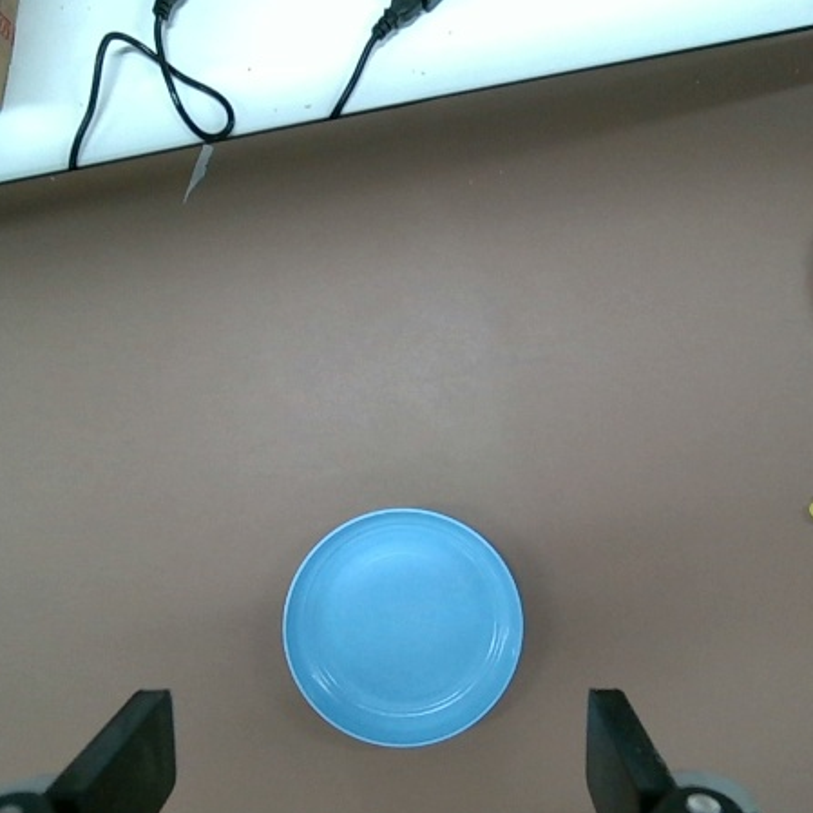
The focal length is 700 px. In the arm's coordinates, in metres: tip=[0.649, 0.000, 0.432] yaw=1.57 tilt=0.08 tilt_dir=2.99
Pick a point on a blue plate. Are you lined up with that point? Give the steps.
Blue plate: at (404, 625)
Spot straight below the gripper: (410, 509)
Gap right in the picture ~ -0.007 m
Gap up in the picture ~ -0.100 m
Picture right, in the arm's axes = (cos(yaw), sin(yaw)) = (cos(1.57), sin(1.57)) = (0.001, 1.000)
Picture up, in the arm's axes = (-sin(yaw), cos(yaw)) = (-1.000, 0.001)
Move = gap right * picture right + gap up * picture up = -0.007 * (0.001, 1.000) + (-0.100) * (-1.000, 0.001) = (0.100, -0.007) m
Target = tip + move = (0.649, 0.000) + (0.100, -0.007) = (0.749, -0.007) m
Distance to move = sqrt(0.100**2 + (-0.007)**2) = 0.100 m
Lined up (within 0.02 m)? 0.100 >= 0.02, so no
